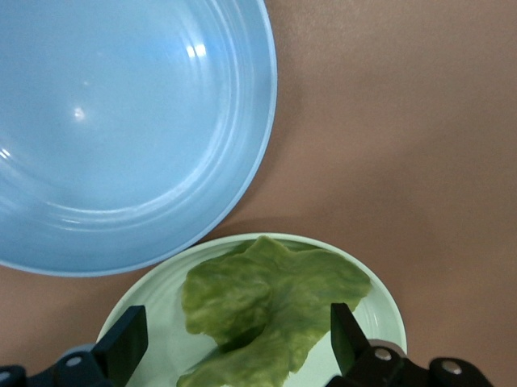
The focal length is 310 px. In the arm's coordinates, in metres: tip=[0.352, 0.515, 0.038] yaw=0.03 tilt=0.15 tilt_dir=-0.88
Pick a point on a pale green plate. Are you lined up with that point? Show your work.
Pale green plate: pixel (174, 350)
Spot straight below the gripper: (237, 279)
Offset right in the image ~ -0.043 m
Offset up in the image ~ -0.051 m
Image right, in the arm's axes = (cos(yaw), sin(yaw)) = (cos(0.03), sin(0.03)) = (1.000, 0.030)
Image up, in the arm's axes = (-sin(yaw), cos(yaw)) = (-0.030, 1.000)
Move = offset right * image right + offset up * image up = -0.043 * (1.000, 0.030) + (-0.051) * (-0.030, 1.000) = (-0.041, -0.052) m
New position = tip + move = (0.352, 0.515) + (-0.041, -0.052) = (0.311, 0.463) m
Distance to move = sqrt((-0.041)**2 + (-0.052)**2) = 0.066 m
Lined up (within 0.02 m)? 0.066 >= 0.02, so no
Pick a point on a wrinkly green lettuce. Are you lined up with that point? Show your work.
Wrinkly green lettuce: pixel (262, 298)
Spot straight below the gripper: (237, 279)
Offset right in the image ~ 0.016 m
Offset up in the image ~ -0.014 m
Image right, in the arm's axes = (cos(yaw), sin(yaw)) = (cos(0.03), sin(0.03)) = (1.000, 0.030)
Image up, in the arm's axes = (-sin(yaw), cos(yaw)) = (-0.030, 1.000)
Move = offset right * image right + offset up * image up = 0.016 * (1.000, 0.030) + (-0.014) * (-0.030, 1.000) = (0.016, -0.014) m
New position = tip + move = (0.352, 0.515) + (0.016, -0.014) = (0.368, 0.501) m
Distance to move = sqrt(0.016**2 + (-0.014)**2) = 0.021 m
Lined up (within 0.02 m)? 0.021 >= 0.02, so no
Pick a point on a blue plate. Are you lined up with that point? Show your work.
Blue plate: pixel (137, 102)
Spot straight below the gripper: (237, 279)
Offset right in the image ~ -0.052 m
Offset up in the image ~ 0.107 m
Image right, in the arm's axes = (cos(yaw), sin(yaw)) = (cos(0.03), sin(0.03)) = (1.000, 0.030)
Image up, in the arm's axes = (-sin(yaw), cos(yaw)) = (-0.030, 1.000)
Move = offset right * image right + offset up * image up = -0.052 * (1.000, 0.030) + 0.107 * (-0.030, 1.000) = (-0.055, 0.105) m
New position = tip + move = (0.352, 0.515) + (-0.055, 0.105) = (0.297, 0.620) m
Distance to move = sqrt((-0.055)**2 + 0.105**2) = 0.119 m
Lined up (within 0.02 m)? 0.119 >= 0.02, so no
